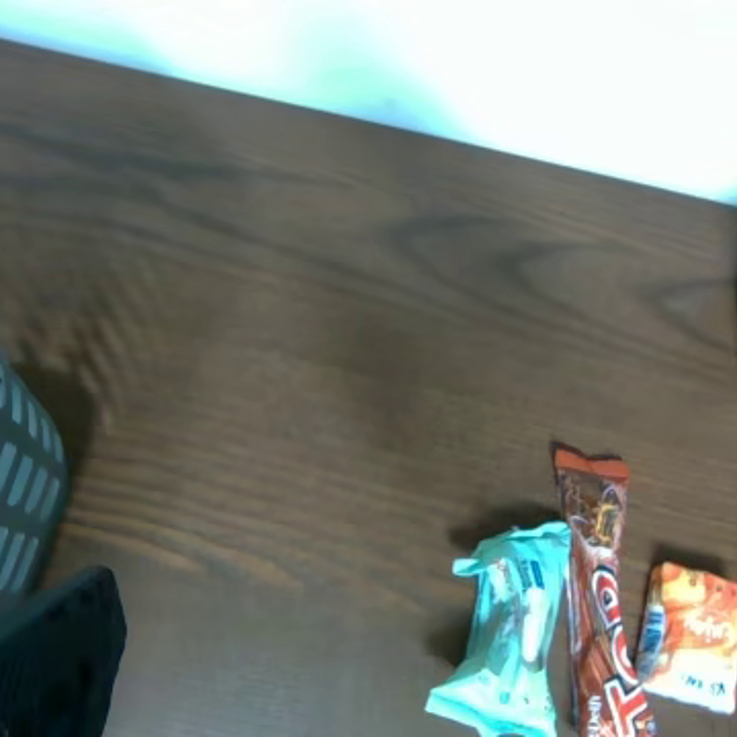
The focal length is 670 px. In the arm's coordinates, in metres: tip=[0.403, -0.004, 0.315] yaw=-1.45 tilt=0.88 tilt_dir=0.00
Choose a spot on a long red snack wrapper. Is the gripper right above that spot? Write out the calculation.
Long red snack wrapper: at (594, 664)
Spot straight below the gripper: (349, 644)
Gap right in the picture: about 0.139 m
Gap up in the picture: about -0.009 m
Picture right, in the arm's axes = (cos(yaw), sin(yaw)) = (cos(-1.45), sin(-1.45)) = (0.121, -0.993)
Picture up, in the arm's axes = (-sin(yaw), cos(yaw)) = (0.993, 0.121)
Move = gap right * picture right + gap up * picture up = 0.139 * (0.121, -0.993) + (-0.009) * (0.993, 0.121) = (0.008, -0.139) m
Target = tip + move = (0.403, -0.004) + (0.008, -0.139) = (0.411, -0.143) m
Length of the move = sqrt(0.008^2 + (-0.139)^2) = 0.139 m
Lined up (within 0.02 m)? 0.139 >= 0.02, so no
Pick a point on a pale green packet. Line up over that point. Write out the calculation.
Pale green packet: at (496, 697)
Spot straight below the gripper: (349, 644)
Gap right in the picture: about 0.078 m
Gap up in the picture: about -0.025 m
Picture right, in the arm's axes = (cos(yaw), sin(yaw)) = (cos(-1.45), sin(-1.45)) = (0.121, -0.993)
Picture up, in the arm's axes = (-sin(yaw), cos(yaw)) = (0.993, 0.121)
Move = gap right * picture right + gap up * picture up = 0.078 * (0.121, -0.993) + (-0.025) * (0.993, 0.121) = (-0.015, -0.080) m
Target = tip + move = (0.403, -0.004) + (-0.015, -0.080) = (0.388, -0.084) m
Length of the move = sqrt((-0.015)^2 + (-0.080)^2) = 0.081 m
Already lined up (within 0.02 m)? 0.081 >= 0.02, so no
